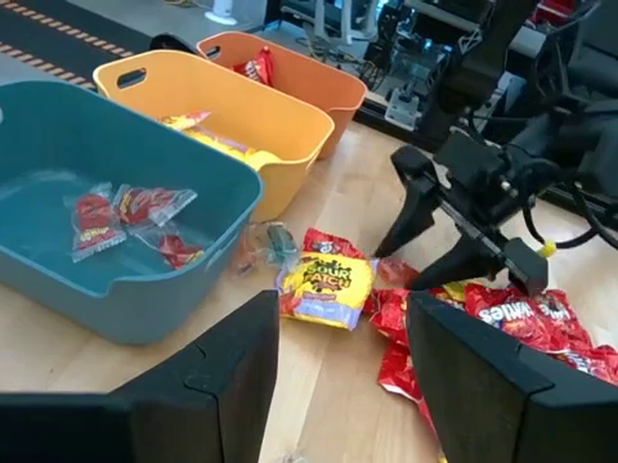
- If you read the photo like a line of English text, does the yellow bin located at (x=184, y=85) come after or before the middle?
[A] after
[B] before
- [B]
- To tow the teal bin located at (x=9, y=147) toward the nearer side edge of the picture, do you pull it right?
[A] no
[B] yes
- [A]
